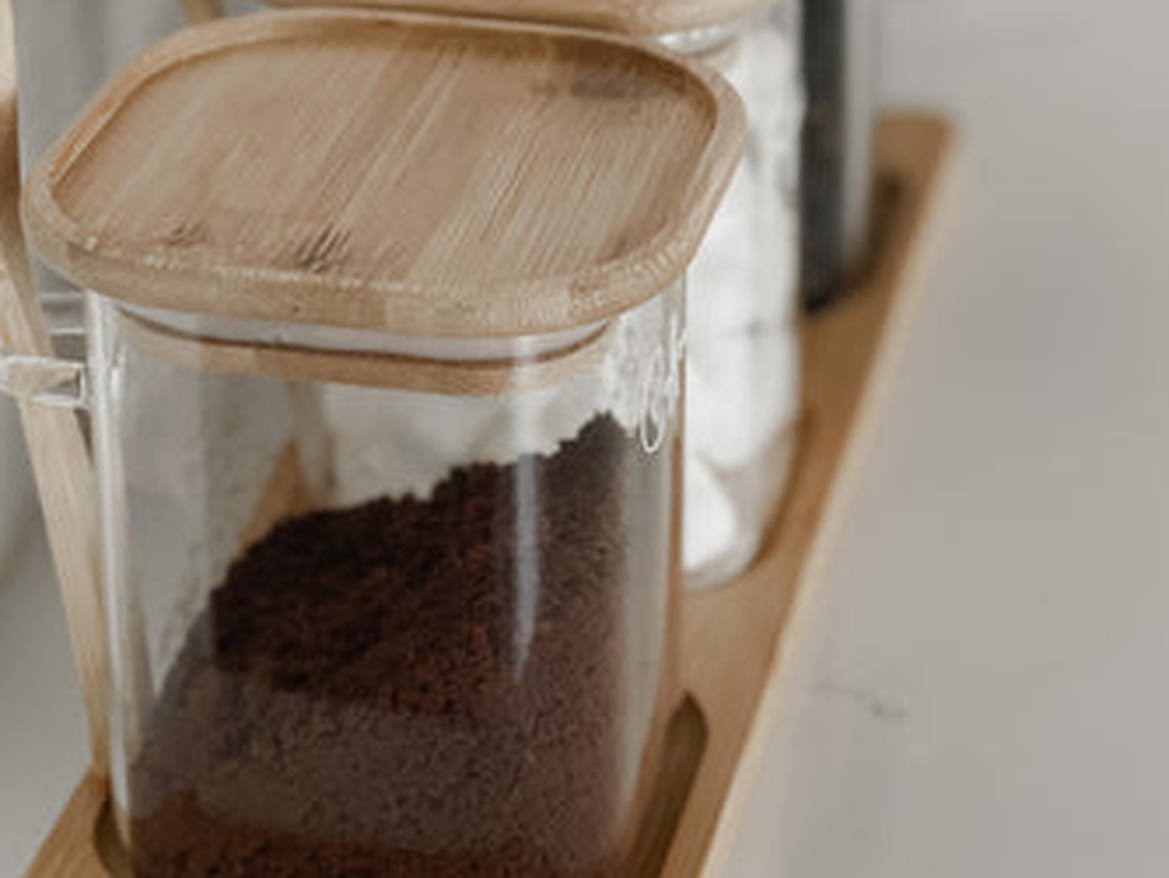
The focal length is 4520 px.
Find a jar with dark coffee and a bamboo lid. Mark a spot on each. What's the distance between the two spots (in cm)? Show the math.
Jar with dark coffee: at (386, 459), depth ≈ 65.1 cm
Bamboo lid: at (390, 173), depth ≈ 60.7 cm
Gap across the image ≈ 4.1 cm
Depth gap = 65.1 - 60.7 = 4.4 cm
Straight-line distance = √(gap across the image² + depth gap²) = √(4.1² + 4.4²) = 6.0 cm
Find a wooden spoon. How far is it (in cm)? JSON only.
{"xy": [5, 267], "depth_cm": 61.1}
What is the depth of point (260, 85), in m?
0.636
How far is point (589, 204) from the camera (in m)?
0.598
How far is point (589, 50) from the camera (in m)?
0.639
